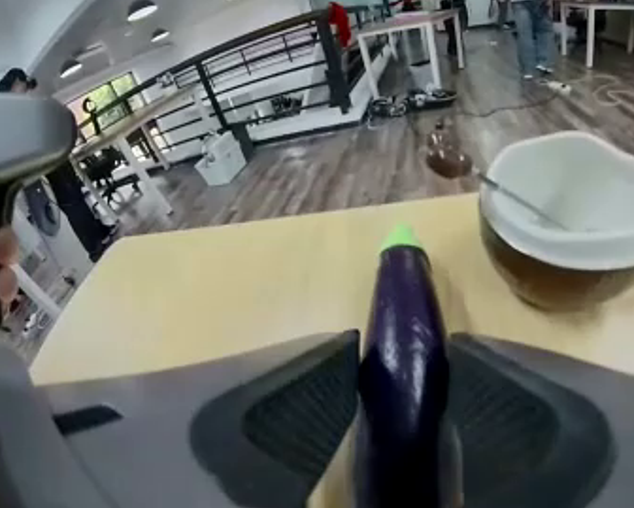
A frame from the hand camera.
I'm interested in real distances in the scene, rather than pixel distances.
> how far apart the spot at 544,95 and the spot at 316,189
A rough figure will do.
215 cm
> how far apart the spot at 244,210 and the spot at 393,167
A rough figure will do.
105 cm
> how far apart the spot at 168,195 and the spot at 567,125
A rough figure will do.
353 cm
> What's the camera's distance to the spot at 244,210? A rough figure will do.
201 cm
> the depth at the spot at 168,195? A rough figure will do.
284 cm
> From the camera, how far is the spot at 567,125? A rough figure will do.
130 cm
